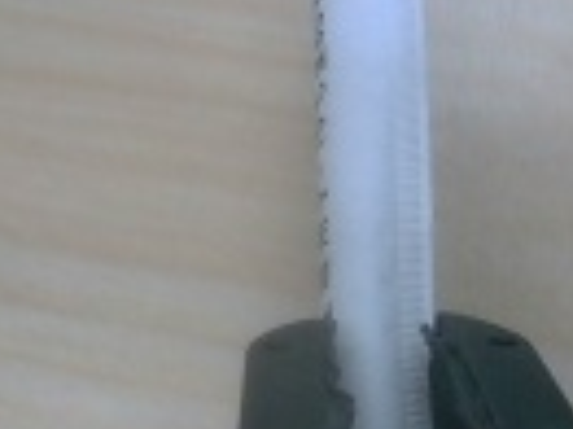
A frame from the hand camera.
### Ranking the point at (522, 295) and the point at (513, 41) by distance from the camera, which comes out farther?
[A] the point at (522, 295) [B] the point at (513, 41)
B

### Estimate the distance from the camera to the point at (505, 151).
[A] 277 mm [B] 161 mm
B

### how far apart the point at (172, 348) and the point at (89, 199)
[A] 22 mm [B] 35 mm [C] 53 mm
B

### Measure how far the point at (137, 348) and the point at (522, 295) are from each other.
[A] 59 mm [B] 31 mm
A

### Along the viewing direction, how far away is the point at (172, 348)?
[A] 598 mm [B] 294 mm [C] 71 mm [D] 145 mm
D

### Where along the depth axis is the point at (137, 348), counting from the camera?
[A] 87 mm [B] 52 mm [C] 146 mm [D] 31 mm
C

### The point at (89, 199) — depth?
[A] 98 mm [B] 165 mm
B

